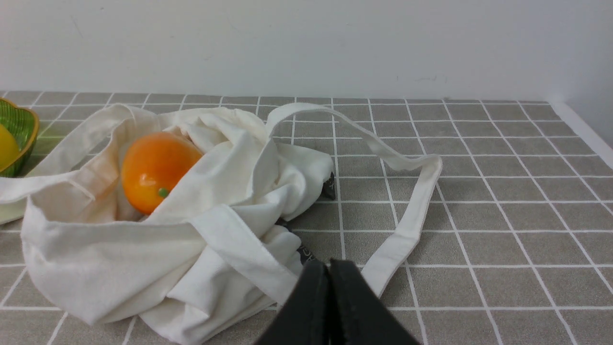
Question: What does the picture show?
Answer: A robot gripper's view of a white cloth bag and a round orange object on a grey, grid-lined surface.

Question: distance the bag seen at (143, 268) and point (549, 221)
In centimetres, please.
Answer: 35.2 centimetres.

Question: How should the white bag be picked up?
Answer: Pinch a fold or the strap, then lift slowly.

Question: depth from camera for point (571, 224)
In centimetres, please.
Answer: 40.0 centimetres.

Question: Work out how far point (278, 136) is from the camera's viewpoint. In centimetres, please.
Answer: 50.6 centimetres.

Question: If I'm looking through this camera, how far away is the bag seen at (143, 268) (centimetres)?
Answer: 27.0 centimetres.

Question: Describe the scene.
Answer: A crumpled white cloth bag with a strap lies on a grey surface marked with a grid of light lines, with a round orange object resting in it. Part of a green and yellow item is visible at the left edge. A plain pale wall is behind, and the dark tips of a gripper show at the bottom.

